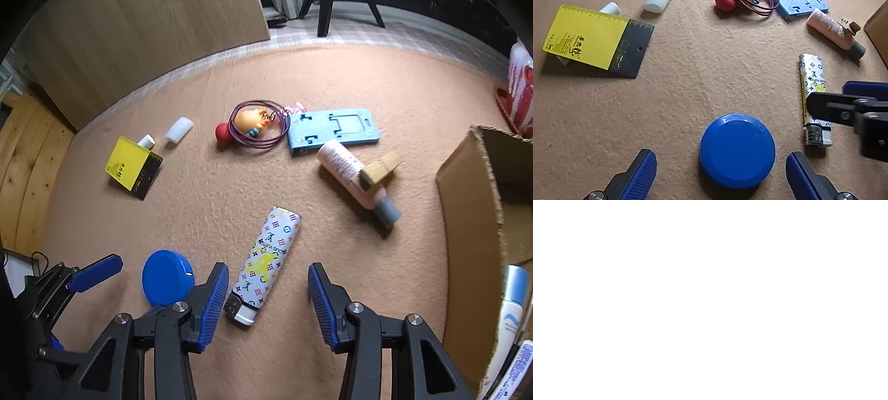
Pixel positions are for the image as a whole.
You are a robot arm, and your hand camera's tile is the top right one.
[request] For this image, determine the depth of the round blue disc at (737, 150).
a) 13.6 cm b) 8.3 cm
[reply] a
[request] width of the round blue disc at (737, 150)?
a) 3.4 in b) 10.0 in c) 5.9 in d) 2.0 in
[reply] d
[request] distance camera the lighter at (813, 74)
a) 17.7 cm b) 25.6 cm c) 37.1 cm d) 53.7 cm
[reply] a
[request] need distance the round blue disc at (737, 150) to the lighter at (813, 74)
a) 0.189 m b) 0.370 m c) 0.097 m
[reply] c
